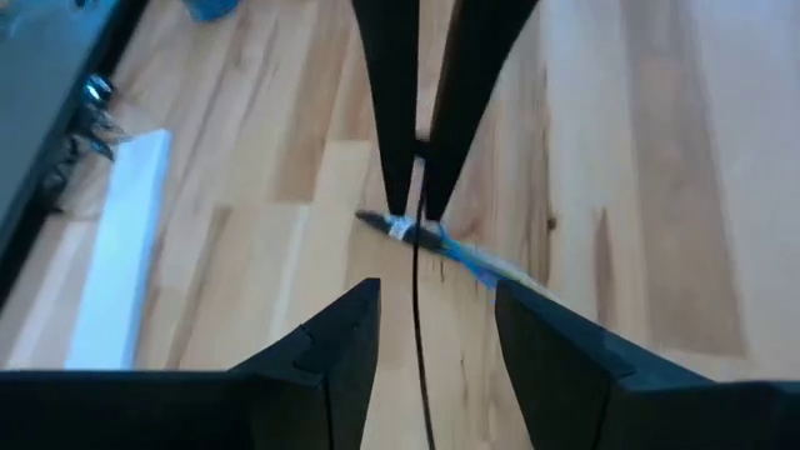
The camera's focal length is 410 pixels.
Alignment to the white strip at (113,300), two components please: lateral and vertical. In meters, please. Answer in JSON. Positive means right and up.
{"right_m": -0.232, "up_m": -0.099}
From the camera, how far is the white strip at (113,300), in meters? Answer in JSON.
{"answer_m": 0.305}
